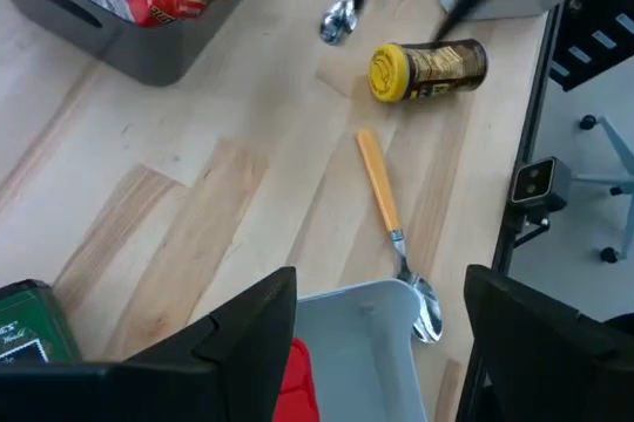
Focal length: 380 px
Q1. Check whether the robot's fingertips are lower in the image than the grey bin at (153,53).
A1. yes

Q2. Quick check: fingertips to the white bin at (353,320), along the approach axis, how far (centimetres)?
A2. 16.1 centimeters

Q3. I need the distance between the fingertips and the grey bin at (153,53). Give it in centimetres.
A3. 24.8 centimeters

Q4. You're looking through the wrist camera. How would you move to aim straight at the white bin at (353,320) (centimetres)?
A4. 0.6 centimeters left; 12.9 centimeters down

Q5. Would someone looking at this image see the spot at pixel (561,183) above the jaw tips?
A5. yes

